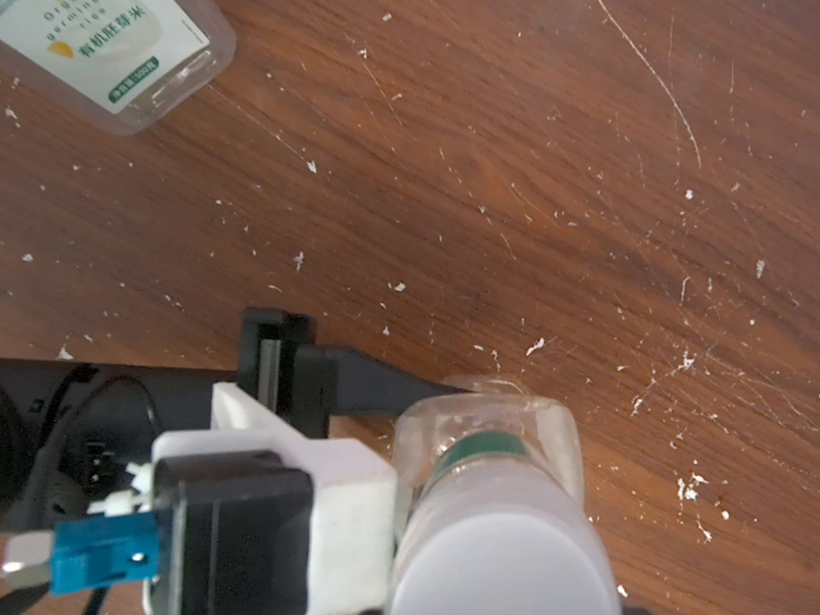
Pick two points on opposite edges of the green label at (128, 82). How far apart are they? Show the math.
Real size: about 3.0 cm
Edges: (109, 99), (157, 60)
Size in pixels = sqrt((157 - 109)^2 + (99 - 60)^2) = 62 px
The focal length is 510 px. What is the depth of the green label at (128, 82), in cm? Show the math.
Distance = focal length * real size / size in pixels = 510 * 3.0 / 62 = 24.7 cm
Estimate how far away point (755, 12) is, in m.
0.314
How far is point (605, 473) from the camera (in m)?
0.298
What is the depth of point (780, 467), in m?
0.304
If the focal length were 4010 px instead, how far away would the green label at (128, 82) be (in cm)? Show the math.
Distance = focal length * real size / size in pixels = 4010 * 3.0 / 62 = 194.0 cm
